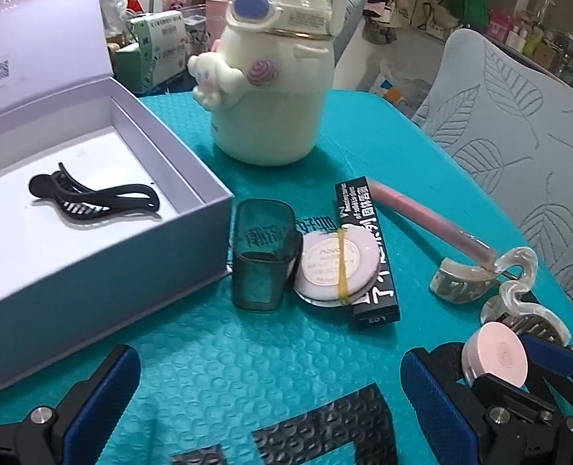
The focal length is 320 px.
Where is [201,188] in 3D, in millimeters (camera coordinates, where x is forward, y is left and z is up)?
(166, 46, 24)

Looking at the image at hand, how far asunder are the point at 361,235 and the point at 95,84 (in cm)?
26.7

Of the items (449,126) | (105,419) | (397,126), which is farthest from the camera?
(449,126)

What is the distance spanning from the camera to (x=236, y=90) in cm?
19.3

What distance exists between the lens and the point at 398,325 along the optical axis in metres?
0.178

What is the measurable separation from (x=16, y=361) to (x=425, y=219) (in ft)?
0.894

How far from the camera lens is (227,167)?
0.260 metres

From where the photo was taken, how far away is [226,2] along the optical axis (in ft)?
1.021

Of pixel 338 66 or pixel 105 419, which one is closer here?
pixel 105 419

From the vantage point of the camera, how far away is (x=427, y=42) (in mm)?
1774

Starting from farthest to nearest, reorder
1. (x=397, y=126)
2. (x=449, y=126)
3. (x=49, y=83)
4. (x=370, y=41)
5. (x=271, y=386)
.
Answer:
(x=370, y=41) → (x=449, y=126) → (x=397, y=126) → (x=49, y=83) → (x=271, y=386)

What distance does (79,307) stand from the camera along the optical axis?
0.114m

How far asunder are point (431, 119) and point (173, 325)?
1.613ft

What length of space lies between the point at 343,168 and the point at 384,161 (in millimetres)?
60

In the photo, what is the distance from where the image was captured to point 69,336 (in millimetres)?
118

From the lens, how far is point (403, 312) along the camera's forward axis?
7.32 inches

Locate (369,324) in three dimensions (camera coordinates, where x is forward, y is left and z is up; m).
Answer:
(0.174, -0.049, -0.053)

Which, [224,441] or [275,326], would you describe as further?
[275,326]

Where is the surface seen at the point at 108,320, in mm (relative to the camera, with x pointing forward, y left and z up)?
(132, 87, -42)

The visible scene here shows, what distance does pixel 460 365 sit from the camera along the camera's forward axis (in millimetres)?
164

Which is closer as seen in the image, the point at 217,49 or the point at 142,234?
the point at 142,234

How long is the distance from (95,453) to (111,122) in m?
0.301

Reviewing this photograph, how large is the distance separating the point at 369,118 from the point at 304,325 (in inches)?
12.29
